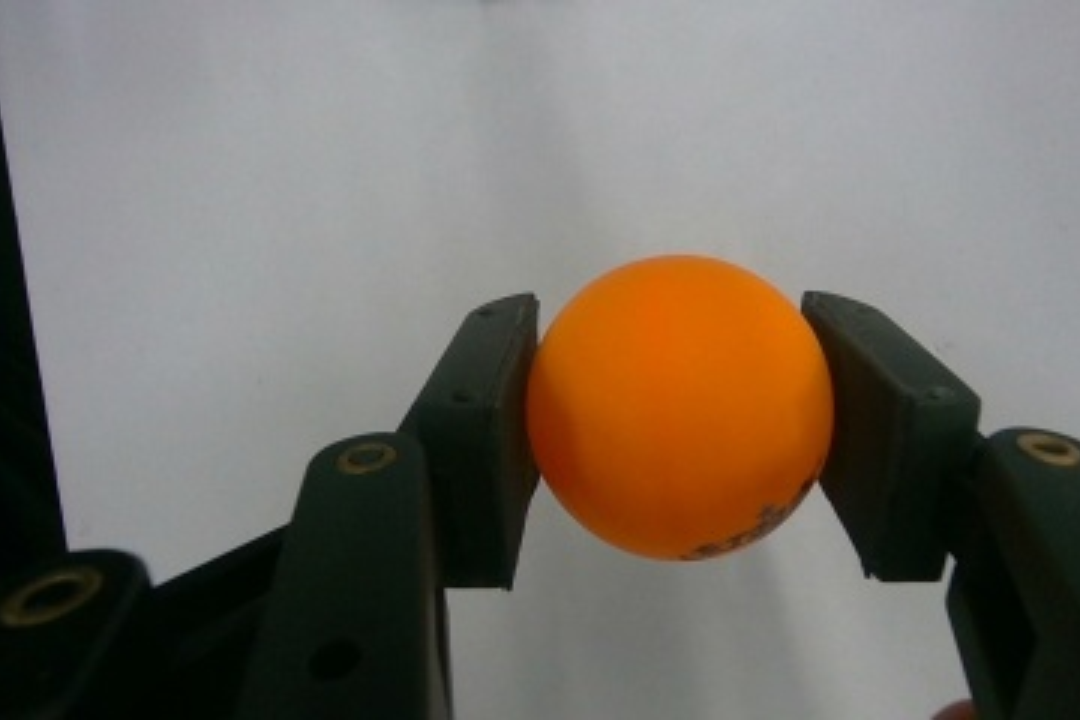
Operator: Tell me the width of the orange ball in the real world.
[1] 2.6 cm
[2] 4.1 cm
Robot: 2
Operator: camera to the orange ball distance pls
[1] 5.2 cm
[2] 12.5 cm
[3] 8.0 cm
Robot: 3
